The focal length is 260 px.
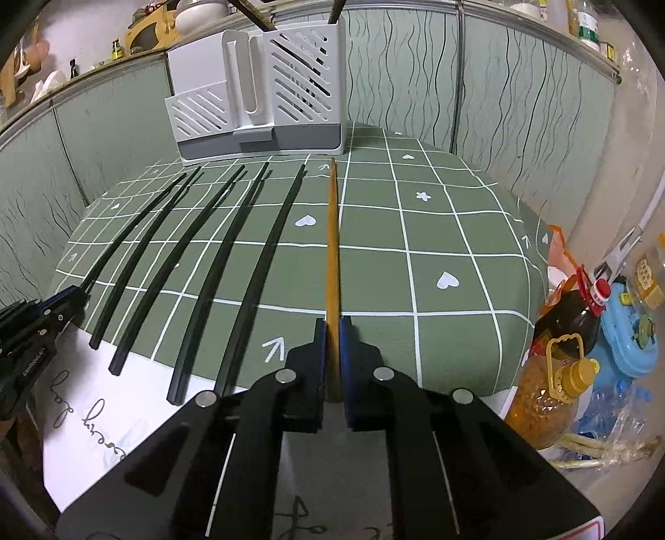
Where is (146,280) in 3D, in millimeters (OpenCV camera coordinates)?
(-141, 11, 159)

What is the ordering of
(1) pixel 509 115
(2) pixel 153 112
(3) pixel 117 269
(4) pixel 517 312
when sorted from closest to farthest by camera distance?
(4) pixel 517 312
(3) pixel 117 269
(1) pixel 509 115
(2) pixel 153 112

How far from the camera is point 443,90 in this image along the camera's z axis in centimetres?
42.5

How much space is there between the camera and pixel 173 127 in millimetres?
269

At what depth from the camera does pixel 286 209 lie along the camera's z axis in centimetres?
20.3

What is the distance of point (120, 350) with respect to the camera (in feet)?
0.382

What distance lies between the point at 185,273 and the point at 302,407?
0.137 meters

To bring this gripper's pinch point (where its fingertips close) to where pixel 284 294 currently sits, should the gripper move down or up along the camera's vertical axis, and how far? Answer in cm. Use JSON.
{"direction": "up", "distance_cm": 2.0}

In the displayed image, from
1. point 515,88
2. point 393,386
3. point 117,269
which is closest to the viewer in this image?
point 393,386

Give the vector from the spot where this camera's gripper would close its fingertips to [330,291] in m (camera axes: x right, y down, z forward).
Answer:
(-0.001, -0.022, 0.014)

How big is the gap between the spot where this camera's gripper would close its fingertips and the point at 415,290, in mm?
55

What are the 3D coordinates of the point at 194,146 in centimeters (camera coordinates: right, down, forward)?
(-18.9, -16.6, 29.3)

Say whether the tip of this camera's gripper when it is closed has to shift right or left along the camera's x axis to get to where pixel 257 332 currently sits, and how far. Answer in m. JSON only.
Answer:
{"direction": "left", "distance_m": 0.040}

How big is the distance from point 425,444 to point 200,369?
113 millimetres

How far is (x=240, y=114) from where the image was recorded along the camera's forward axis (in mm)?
265

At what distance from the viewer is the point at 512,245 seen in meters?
0.162

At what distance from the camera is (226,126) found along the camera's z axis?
0.270 metres

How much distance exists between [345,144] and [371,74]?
31.8 cm

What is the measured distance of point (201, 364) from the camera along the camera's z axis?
0.116 meters

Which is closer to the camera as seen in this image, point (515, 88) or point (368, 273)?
point (368, 273)

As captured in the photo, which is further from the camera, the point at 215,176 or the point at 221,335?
the point at 215,176

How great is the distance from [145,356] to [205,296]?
2.20 inches

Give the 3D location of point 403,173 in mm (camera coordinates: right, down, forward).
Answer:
(77, -97, 249)

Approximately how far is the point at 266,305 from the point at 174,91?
0.344 meters

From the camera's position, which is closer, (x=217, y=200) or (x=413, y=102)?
(x=217, y=200)

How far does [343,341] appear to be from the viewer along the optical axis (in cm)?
10.3

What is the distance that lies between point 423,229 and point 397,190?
5.8cm
